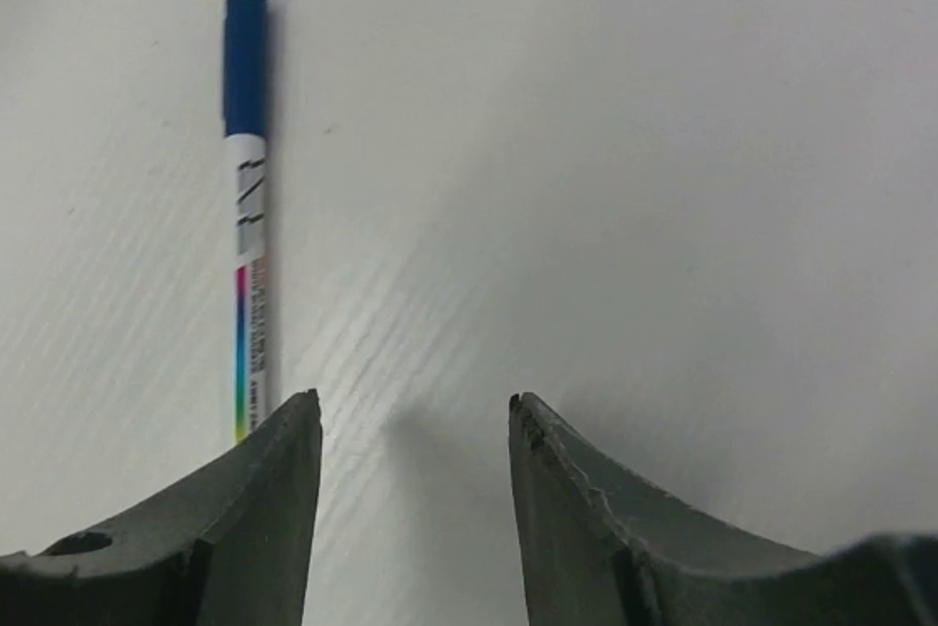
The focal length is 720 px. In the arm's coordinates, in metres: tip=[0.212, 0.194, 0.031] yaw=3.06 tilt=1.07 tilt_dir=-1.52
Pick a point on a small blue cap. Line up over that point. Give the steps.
Small blue cap: at (246, 4)
Where the gripper would land: (439, 411)
Error right in the picture ≈ -0.050 m
Error up in the picture ≈ 0.109 m
Picture right, in the arm's axes = (cos(yaw), sin(yaw)) = (cos(3.06), sin(3.06)) = (-0.997, 0.082)
Picture up, in the arm's axes = (-sin(yaw), cos(yaw)) = (-0.082, -0.997)
Move = error right × picture right + error up × picture up = -0.050 × (-0.997, 0.082) + 0.109 × (-0.082, -0.997) = (0.041, -0.113) m
Target = tip + move = (0.212, 0.194) + (0.041, -0.113) = (0.253, 0.081) m
Distance to move = √(0.041² + (-0.113)²) = 0.120 m
Lined up already (within 0.02 m)? 0.120 ≥ 0.02, so no
